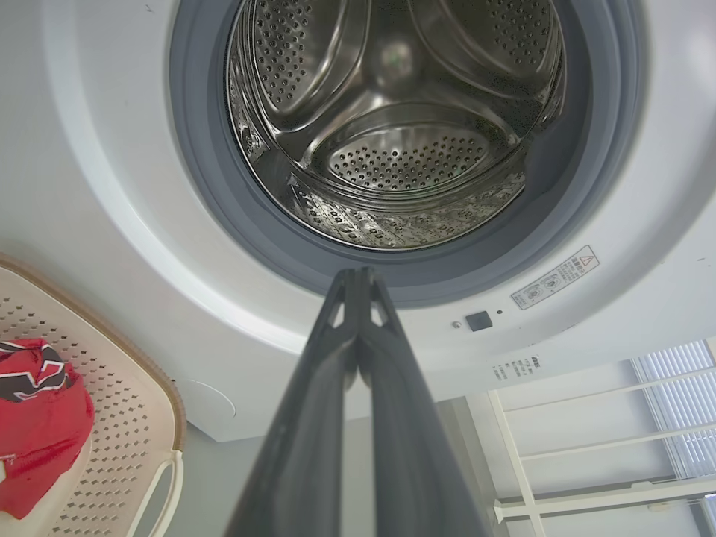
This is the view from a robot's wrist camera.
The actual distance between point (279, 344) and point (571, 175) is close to 32.7 centimetres.
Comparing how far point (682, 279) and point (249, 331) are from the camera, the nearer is point (682, 279).
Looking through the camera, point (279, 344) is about 41.4 centimetres away.
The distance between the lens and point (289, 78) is 61.7 centimetres.
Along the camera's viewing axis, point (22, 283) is 34.1 centimetres out.
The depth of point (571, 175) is 27.9 centimetres.
